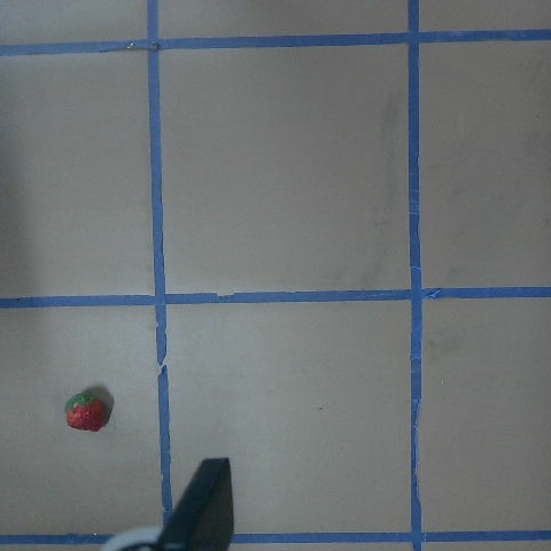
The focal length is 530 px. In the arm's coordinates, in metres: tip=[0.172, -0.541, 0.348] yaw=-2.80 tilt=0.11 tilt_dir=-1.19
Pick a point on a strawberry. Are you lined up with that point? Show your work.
Strawberry: pixel (86, 412)
Going straight down, the gripper lands at: (368, 340)
Error right in the picture ≈ -0.259 m
Error up in the picture ≈ -0.057 m
Picture right, in the arm's axes = (cos(yaw), sin(yaw)) = (cos(-2.80), sin(-2.80)) = (-0.942, -0.335)
Picture up, in the arm's axes = (-sin(yaw), cos(yaw)) = (0.335, -0.942)
Move = error right × picture right + error up × picture up = -0.259 × (-0.942, -0.335) + (-0.057) × (0.335, -0.942) = (0.225, 0.140) m
Target = tip + move = (0.172, -0.541) + (0.225, 0.140) = (0.397, -0.401) m
Length of the move = √(0.225² + 0.140²) = 0.265 m
Lined up (within 0.02 m)? 0.265 ≥ 0.02, so no
